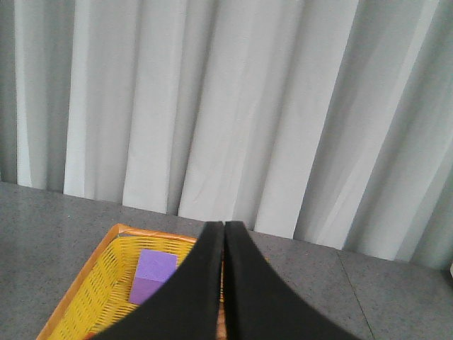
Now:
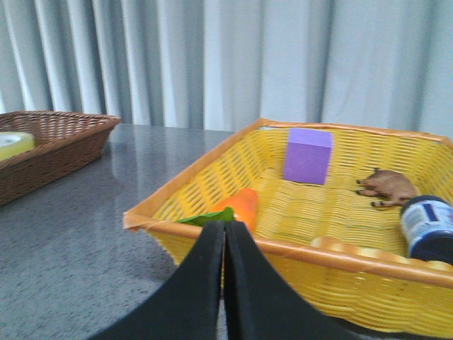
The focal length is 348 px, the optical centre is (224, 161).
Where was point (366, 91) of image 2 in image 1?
[218, 185]
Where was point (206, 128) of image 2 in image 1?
[65, 192]
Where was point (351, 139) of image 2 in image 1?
hidden
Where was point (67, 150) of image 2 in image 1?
out of view
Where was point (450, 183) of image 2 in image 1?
hidden
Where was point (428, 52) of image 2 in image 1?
[269, 162]
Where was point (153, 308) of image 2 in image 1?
on the gripper
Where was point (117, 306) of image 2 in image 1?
out of view
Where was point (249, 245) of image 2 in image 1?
on the gripper
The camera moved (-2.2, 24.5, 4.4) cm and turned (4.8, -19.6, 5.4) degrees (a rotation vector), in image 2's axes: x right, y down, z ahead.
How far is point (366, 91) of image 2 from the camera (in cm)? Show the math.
In image 1: (218, 185)
Lens distortion: small
Corrected for the turn = (218, 185) rotated by (-4.8, 19.6, -5.4) degrees = (346, 212)
Parallax in y = 212 - 91 = 121 px
Pixels from centre = 212 - 161 = 51 px
Depth = (focal length · move down - pixels from centre · move ahead) / parallax = (348 · 24.5 - 51 · 4.4) / 121 = (8526 - 224.4) / 121 = 8301.6 / 121 = 68.6 cm
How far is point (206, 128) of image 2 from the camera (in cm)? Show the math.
In image 1: (65, 192)
Lens distortion: small
Corrected for the turn = (65, 192) rotated by (-4.8, 19.6, -5.4) degrees = (197, 226)
Parallax in y = 226 - 128 = 98 px
Pixels from centre = 226 - 161 = 65 px
Depth = (focal length · move down - pixels from centre · move ahead) / parallax = (348 · 24.5 - 65 · 4.4) / 98 = (8526 - 286) / 98 = 8240 / 98 = 84.1 cm
